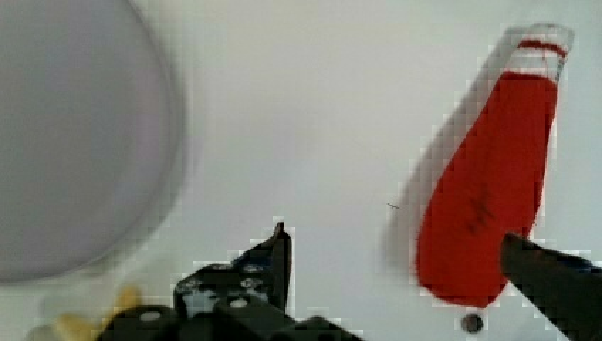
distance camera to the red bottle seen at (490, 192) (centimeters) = 26.2
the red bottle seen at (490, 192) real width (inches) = 2.0
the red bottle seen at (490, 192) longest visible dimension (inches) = 7.1
